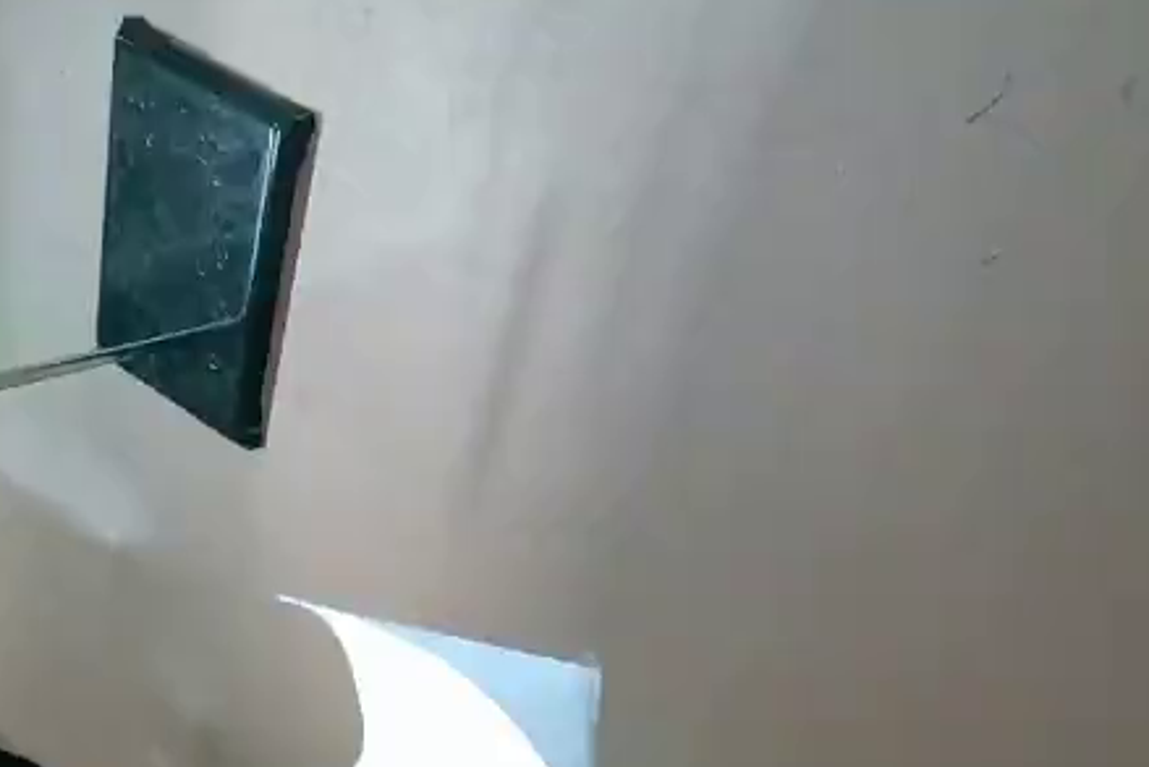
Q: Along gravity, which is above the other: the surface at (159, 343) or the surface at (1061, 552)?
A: It's the surface at (159, 343).
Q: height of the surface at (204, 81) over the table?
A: Its height is 1.5cm.
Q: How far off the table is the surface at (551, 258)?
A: Its height is 0.0cm.
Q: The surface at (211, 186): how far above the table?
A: Its height is 1.8cm.
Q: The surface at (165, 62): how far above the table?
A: Its height is 1.6cm.
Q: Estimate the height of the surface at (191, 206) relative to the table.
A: It's 1.7cm up.
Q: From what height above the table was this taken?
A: The camera is at 42.7cm.
